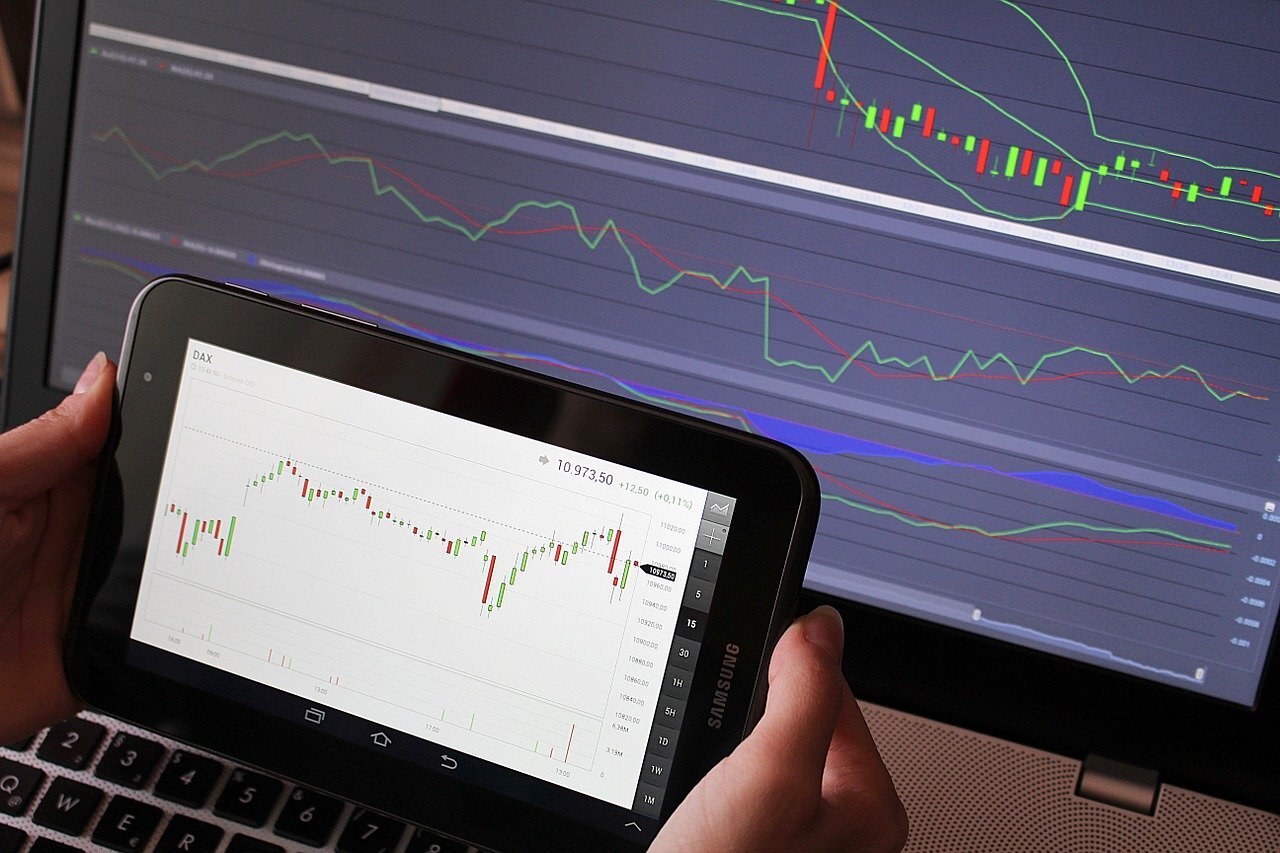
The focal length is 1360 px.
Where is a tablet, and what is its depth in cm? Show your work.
Location: (430, 570)
Opposite edges: (103, 488), (763, 662)
Size in the image = sqrt((763 - 103)^2 + (662 - 488)^2) = 683 px
True size: about 18.8 cm
Distance = focal length * true size / size in the image = 1360 * 18.8 / 683 = 37.4 cm
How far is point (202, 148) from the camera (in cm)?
42.4
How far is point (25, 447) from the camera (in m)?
0.396
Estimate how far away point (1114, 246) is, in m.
0.372
